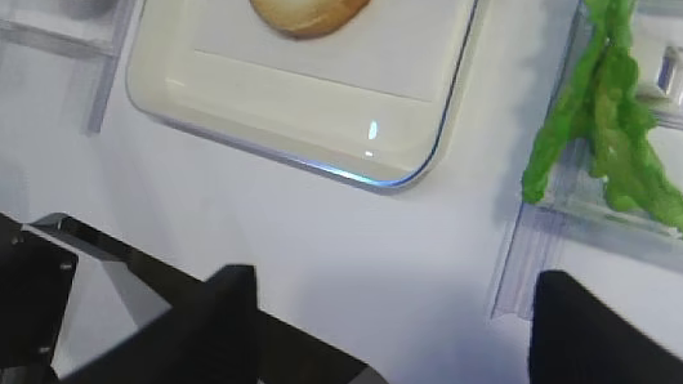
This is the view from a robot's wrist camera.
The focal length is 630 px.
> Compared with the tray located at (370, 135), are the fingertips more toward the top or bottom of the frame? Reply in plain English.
The fingertips are closer to the bottom edge than the tray located at (370, 135).
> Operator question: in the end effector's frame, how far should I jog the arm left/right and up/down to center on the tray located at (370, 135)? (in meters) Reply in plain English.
It's 0.017 m left and 0.044 m down.
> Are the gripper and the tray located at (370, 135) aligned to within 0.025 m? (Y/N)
N
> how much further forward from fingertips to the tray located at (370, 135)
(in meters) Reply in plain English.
Close to 0.232 m.
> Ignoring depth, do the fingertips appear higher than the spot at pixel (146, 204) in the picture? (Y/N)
N.
